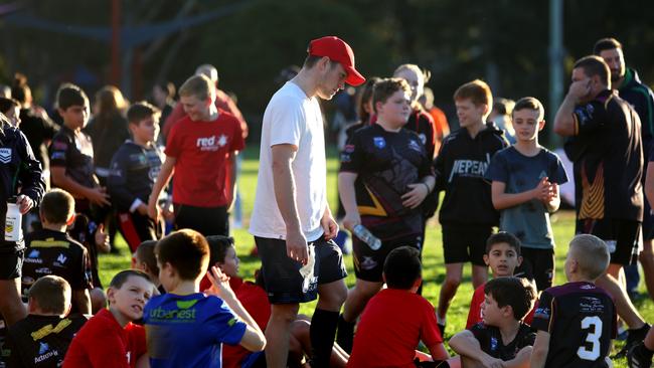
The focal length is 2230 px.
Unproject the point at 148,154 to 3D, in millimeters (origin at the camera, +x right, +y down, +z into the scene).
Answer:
(-1708, -284, 21328)

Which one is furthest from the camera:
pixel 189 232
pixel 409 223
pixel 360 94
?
pixel 360 94

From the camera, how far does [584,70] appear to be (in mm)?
17922

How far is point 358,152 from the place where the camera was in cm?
1730

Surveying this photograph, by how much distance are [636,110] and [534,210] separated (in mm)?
2707

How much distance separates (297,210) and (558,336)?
1.75m

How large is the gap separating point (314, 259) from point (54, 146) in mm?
6696

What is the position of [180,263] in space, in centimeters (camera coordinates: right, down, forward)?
(-73, 40, 1115)

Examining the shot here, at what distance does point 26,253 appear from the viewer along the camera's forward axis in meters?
16.1

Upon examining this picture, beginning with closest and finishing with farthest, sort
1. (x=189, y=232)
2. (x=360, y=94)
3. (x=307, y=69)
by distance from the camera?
(x=189, y=232), (x=307, y=69), (x=360, y=94)

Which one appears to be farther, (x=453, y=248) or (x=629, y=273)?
(x=629, y=273)

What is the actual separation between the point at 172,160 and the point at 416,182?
2838 mm

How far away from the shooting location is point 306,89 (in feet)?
44.3

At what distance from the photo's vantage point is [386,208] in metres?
17.3

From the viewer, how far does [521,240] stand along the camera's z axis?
682 inches

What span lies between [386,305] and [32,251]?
10.6 ft

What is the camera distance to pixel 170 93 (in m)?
33.3

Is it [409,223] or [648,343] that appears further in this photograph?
[409,223]

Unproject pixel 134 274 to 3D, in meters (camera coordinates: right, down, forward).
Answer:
(-1.09, 0.51, 12.59)

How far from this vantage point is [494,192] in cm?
1730

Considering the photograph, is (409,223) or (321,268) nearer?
(321,268)

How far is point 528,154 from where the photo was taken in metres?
17.5

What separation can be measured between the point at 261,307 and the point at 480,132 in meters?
3.92
